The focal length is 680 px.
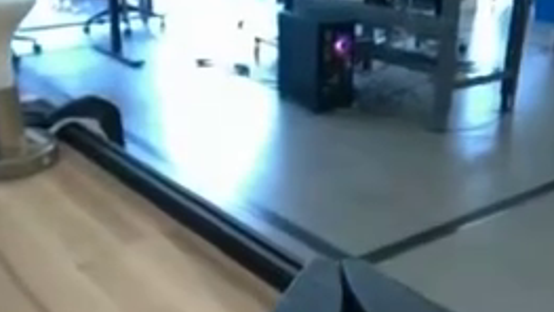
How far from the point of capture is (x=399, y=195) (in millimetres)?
2723

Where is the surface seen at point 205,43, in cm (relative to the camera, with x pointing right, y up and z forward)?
(-52.5, 82.6, 508.4)

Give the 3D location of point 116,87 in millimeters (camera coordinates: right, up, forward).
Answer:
(-968, 412, 4180)

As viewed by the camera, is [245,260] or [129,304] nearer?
[129,304]

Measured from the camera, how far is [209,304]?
448 mm

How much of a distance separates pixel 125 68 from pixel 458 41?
227.9 cm

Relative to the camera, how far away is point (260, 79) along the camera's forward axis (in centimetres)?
436.8

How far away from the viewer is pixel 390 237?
7.833 feet

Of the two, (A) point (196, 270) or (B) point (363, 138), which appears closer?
(A) point (196, 270)

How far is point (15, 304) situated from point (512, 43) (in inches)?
141.96

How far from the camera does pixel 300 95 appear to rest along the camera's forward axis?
3.827 m

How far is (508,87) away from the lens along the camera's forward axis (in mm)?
3734

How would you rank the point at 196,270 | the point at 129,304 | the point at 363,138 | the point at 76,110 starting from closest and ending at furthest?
the point at 129,304 → the point at 196,270 → the point at 76,110 → the point at 363,138

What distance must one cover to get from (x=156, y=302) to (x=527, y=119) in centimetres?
350.0

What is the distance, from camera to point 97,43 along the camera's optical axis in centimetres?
517.2

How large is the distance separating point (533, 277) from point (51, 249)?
6.252ft

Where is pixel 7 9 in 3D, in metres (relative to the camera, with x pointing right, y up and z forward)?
(-0.239, 0.130, 0.615)

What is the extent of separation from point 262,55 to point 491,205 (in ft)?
7.790

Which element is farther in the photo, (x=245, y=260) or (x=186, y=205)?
(x=186, y=205)

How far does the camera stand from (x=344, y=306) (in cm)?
8.9

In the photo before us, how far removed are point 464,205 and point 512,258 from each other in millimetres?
424

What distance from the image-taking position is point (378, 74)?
4.047 meters

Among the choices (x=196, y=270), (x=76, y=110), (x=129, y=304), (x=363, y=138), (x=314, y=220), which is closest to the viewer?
(x=129, y=304)
